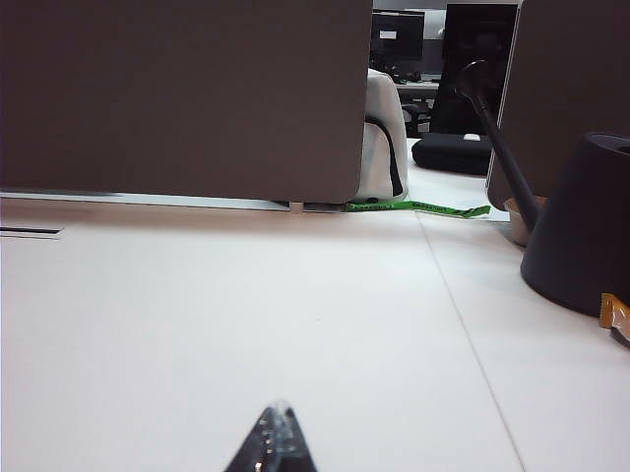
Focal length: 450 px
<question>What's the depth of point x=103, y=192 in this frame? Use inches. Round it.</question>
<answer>28 inches</answer>
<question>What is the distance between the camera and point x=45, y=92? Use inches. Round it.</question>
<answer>26 inches</answer>
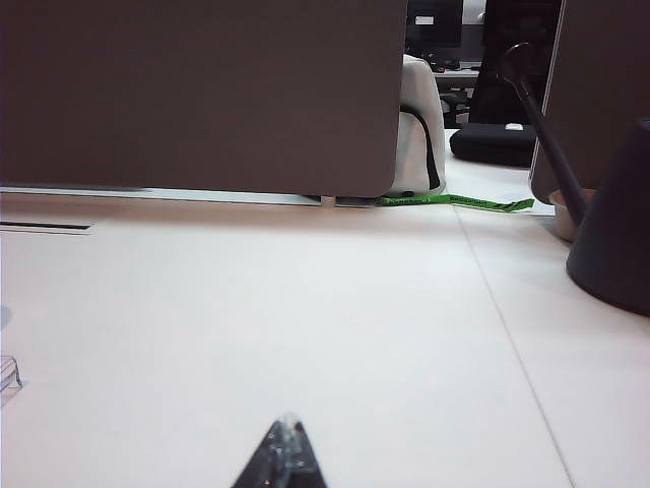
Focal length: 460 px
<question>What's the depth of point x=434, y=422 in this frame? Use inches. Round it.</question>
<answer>13 inches</answer>
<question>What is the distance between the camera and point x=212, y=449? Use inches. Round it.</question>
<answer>12 inches</answer>
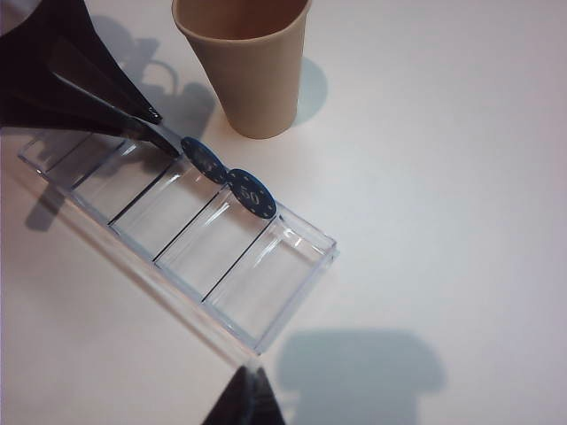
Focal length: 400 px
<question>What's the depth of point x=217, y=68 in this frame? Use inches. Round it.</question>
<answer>9 inches</answer>
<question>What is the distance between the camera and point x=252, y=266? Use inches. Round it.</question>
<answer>10 inches</answer>
